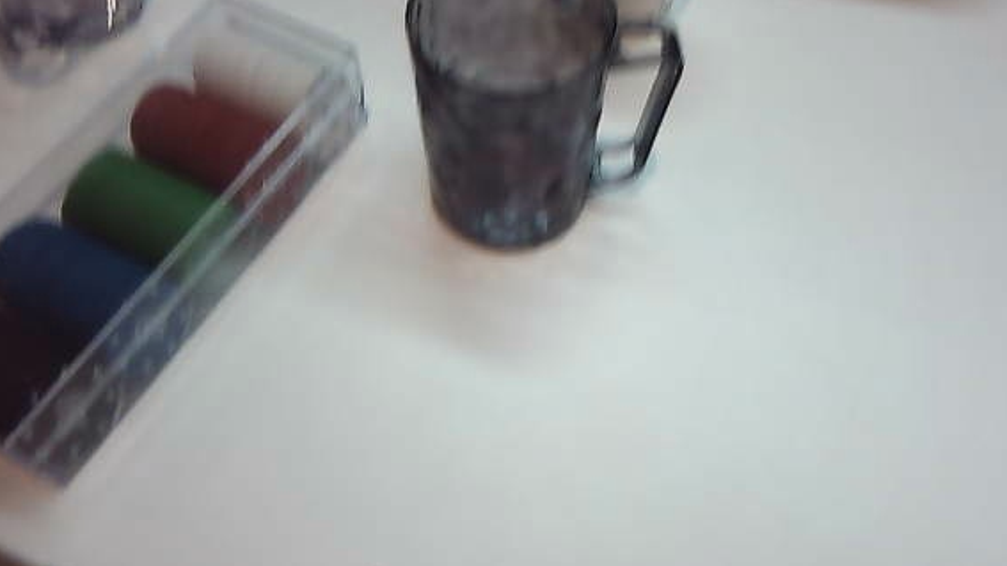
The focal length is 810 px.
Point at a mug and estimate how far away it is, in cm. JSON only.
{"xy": [519, 36], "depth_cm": 34.3}
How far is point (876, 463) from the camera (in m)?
0.319
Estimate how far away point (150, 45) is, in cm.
41.1
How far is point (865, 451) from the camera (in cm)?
32.1
